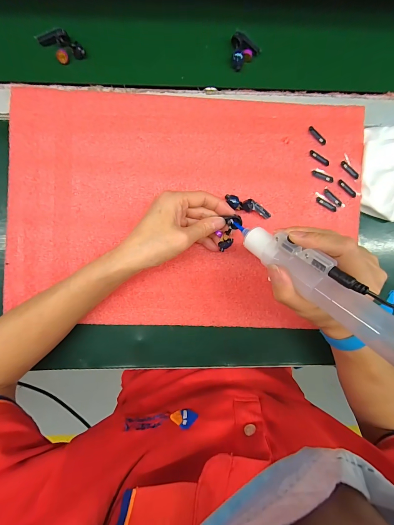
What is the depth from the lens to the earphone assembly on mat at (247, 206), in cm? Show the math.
Edges: (225, 201), (270, 213)
True size across the line of sight ≈ 5.3 cm
Size in pixels = sqrt((270 - 225)^2 + (213 - 201)^2) = 47 px
Focal length ≈ 250 px
Distance from the camera = focal length * true size / size in pixels = 250 * 5.3 / 47 = 28.2 cm
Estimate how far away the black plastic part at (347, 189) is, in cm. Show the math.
Edges: (338, 180), (355, 197)
True size across the line of sight ≈ 2.8 cm
Size in pixels = sqrt((355 - 338)^2 + (197 - 180)^2) = 24 px
Distance from the camera = focal length * true size / size in pixels = 250 * 2.8 / 24 = 29.2 cm
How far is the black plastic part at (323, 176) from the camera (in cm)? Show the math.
Edges: (311, 171), (333, 180)
True size across the line of sight ≈ 2.8 cm
Size in pixels = sqrt((333 - 311)^2 + (180 - 171)^2) = 24 px
Distance from the camera = focal length * true size / size in pixels = 250 * 2.8 / 24 = 29.2 cm
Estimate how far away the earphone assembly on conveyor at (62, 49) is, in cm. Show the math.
Edges: (48, 31), (80, 60)
True size across the line of sight ≈ 5.0 cm
Size in pixels = sqrt((80 - 48)^2 + (60 - 31)^2) = 43 px
Distance from the camera = focal length * true size / size in pixels = 250 * 5.0 / 43 = 29.1 cm
